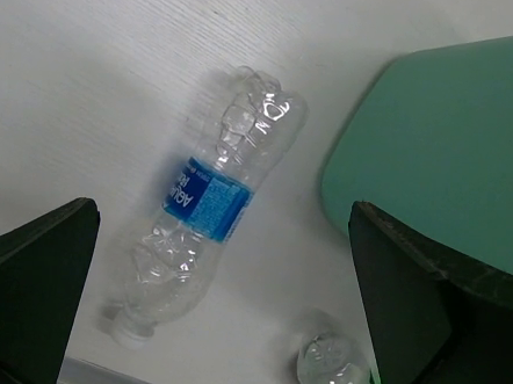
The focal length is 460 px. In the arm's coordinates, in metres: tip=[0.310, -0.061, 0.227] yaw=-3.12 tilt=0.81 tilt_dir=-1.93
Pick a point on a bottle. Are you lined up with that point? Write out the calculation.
Bottle: at (254, 122)
Spot straight below the gripper: (131, 141)
Error right in the image ≈ 0.098 m
Error up in the image ≈ 0.012 m
Image right, in the arm's axes = (cos(yaw), sin(yaw)) = (cos(-3.12), sin(-3.12)) = (-1.000, -0.022)
Image up, in the arm's axes = (-sin(yaw), cos(yaw)) = (0.022, -1.000)
Move = error right × image right + error up × image up = 0.098 × (-1.000, -0.022) + 0.012 × (0.022, -1.000) = (-0.098, -0.014) m
Target = tip + move = (0.310, -0.061) + (-0.098, -0.014) = (0.212, -0.075) m
Length of the move = √((-0.098)² + (-0.014)²) = 0.099 m
Lined up (within 0.02 m)? 0.099 ≥ 0.02, so no
